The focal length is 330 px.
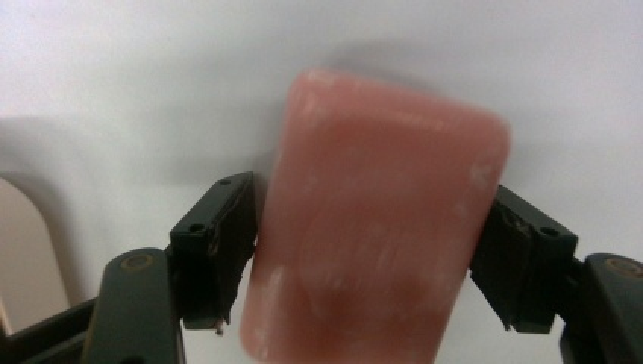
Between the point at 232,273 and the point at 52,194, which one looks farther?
the point at 52,194

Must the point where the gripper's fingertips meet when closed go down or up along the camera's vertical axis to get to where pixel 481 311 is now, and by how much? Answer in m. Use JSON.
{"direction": "down", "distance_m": 0.037}

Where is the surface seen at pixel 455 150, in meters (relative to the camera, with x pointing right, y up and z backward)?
(0.030, 0.007, -0.072)

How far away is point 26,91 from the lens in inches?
3.79

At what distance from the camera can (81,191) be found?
0.338ft

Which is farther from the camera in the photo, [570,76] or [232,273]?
[570,76]

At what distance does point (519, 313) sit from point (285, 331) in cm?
5.3

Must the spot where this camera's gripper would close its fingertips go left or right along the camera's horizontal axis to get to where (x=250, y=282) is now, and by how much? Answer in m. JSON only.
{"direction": "left", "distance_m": 0.025}

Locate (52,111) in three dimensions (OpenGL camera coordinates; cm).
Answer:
(-8.0, 2.1, -9.8)

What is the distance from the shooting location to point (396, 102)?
0.071 meters

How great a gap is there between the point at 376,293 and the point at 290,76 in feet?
0.210

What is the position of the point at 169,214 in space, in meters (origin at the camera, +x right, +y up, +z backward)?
(-0.048, -0.010, -0.105)

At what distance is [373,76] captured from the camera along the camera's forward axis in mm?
96

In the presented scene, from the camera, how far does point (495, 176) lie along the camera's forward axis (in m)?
0.073

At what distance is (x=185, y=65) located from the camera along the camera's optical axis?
9.5 centimetres

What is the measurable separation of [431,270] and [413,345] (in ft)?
0.066

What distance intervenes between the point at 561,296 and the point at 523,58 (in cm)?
6.7

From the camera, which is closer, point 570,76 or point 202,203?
point 202,203

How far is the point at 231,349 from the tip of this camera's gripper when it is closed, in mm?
65

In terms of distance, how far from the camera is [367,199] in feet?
0.243

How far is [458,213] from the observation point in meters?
0.075

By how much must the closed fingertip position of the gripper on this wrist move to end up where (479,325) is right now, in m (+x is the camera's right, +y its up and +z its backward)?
(0.047, -0.042, -0.003)

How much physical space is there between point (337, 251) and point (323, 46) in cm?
5.8

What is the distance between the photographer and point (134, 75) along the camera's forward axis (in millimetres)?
96

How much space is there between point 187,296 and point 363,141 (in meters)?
0.049
